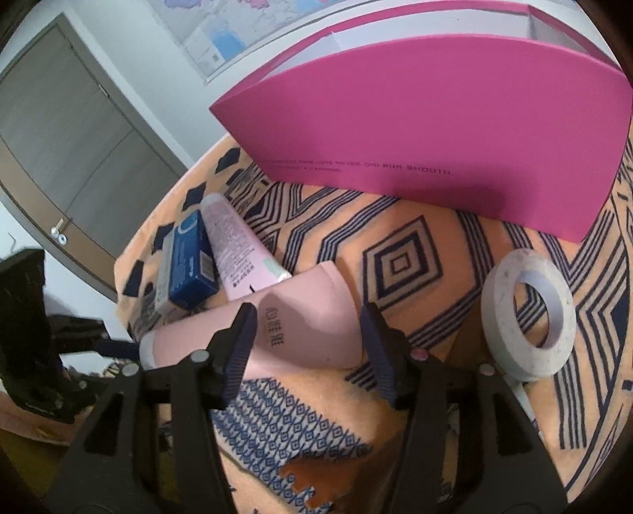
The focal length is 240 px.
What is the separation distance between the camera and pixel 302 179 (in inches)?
8.48

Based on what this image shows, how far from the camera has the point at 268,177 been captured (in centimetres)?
25.6

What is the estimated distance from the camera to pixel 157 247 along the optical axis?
0.313 metres

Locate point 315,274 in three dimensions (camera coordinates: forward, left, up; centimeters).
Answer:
(13.5, -0.5, -1.4)

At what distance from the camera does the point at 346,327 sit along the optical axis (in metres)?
0.118

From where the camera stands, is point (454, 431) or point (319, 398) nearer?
point (454, 431)

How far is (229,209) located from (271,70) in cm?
16.6

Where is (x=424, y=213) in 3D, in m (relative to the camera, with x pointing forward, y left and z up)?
(0.142, -0.075, 0.022)

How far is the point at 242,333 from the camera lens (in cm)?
9.2

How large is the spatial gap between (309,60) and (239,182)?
7.42 inches

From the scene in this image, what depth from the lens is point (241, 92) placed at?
14.3 cm

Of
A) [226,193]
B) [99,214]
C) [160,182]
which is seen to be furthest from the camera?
[160,182]

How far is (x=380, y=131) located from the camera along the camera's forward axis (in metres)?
0.117

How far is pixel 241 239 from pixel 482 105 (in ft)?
0.578

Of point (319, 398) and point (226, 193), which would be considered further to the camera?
point (226, 193)

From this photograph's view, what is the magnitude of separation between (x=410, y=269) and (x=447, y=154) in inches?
2.57

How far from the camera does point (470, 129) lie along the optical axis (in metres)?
0.081

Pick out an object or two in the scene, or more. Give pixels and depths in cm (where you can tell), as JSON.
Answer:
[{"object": "white tape roll", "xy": [526, 316]}, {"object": "magenta box", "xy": [435, 131], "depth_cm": 9.5}, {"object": "pink tube", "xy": [316, 316], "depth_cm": 12.2}, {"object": "grey door", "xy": [79, 138]}]
